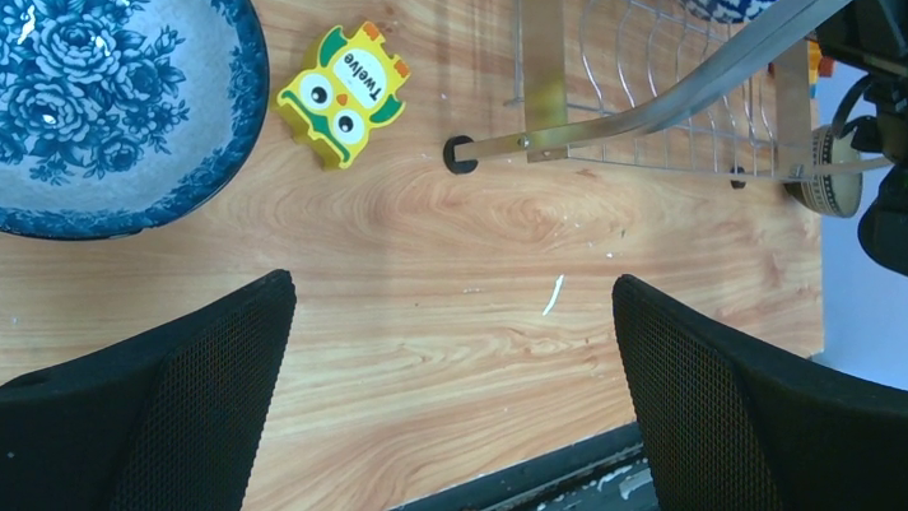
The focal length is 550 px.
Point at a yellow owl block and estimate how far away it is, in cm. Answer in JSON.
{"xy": [340, 102], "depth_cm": 26.9}
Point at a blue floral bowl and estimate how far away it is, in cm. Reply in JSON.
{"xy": [84, 49], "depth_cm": 20.9}
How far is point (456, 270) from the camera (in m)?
0.335
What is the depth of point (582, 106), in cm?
41.2
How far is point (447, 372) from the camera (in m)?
0.329
